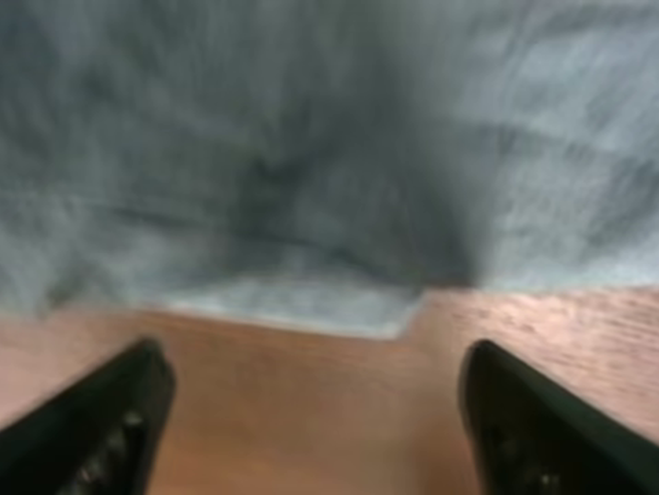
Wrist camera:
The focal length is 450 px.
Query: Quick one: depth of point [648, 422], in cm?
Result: 14.5cm from the camera.
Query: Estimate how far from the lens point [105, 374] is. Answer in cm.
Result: Depth: 7.8cm.
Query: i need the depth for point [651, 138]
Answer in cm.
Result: Its depth is about 8.9cm.
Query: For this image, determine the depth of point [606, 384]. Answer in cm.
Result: Roughly 13.5cm from the viewpoint.
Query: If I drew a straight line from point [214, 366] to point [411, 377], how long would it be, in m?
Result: Close to 0.060m.
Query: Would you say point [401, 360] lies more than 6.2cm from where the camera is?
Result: yep
